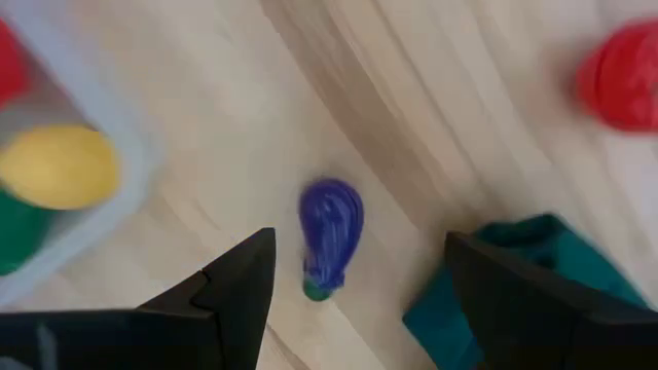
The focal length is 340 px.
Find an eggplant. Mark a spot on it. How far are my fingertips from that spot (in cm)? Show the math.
Where the fingertips would meet: pixel (360, 245), depth: about 10.9 cm
Eggplant: pixel (329, 231), depth: about 17.8 cm
Forward = object depth - fingertip depth = 17.8 - 10.9 = 6.9 cm
Right of the fingertips: about -1.0 cm
Down from the fingertips: about 0.4 cm
Total distance = sqrt(forward^2 + right^2 + down^2) = sqrt(6.9^2 + (-1.0)^2 + 0.4^2) = 7.0 cm
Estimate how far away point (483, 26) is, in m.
0.18
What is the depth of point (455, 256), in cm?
10.2
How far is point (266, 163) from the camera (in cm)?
19.8
